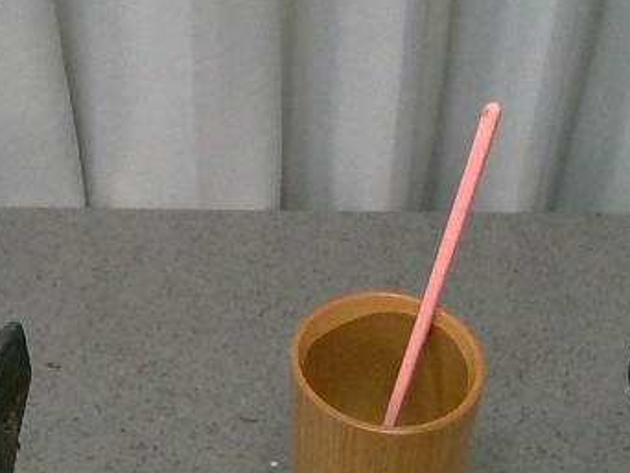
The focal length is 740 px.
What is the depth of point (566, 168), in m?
0.67
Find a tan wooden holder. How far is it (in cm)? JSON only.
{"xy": [384, 470], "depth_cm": 28.5}
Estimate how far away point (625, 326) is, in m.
0.51
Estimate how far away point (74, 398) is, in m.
0.45
